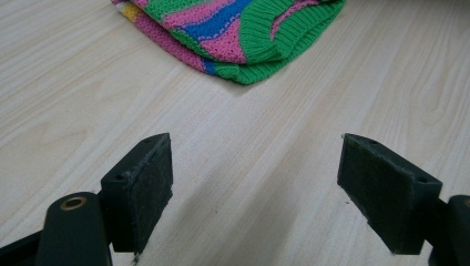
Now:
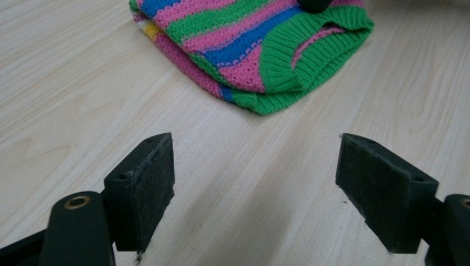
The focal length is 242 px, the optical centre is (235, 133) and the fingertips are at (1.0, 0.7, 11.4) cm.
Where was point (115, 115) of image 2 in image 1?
[130, 102]
